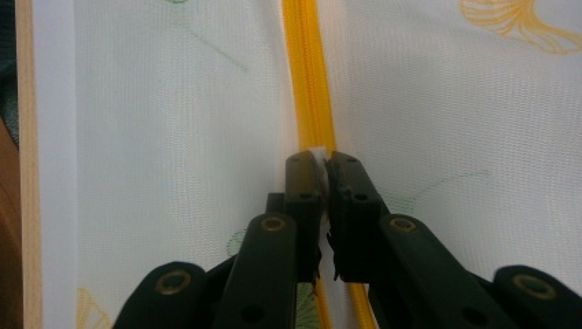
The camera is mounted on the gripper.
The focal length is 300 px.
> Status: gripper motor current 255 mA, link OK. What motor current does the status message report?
The reported gripper motor current is 255 mA.
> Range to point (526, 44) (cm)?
approx. 13.3 cm
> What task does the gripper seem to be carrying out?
It seems to be opening or closing a yellow zipper on white fabric.
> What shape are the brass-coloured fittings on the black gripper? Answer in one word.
Round
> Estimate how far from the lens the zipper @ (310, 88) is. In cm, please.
approx. 11.6 cm
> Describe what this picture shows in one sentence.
A black two-fingered gripper reaches over a yellow zipper on white fabric decorated with yellow and green line patterns.
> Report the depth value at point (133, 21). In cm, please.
approx. 12.2 cm
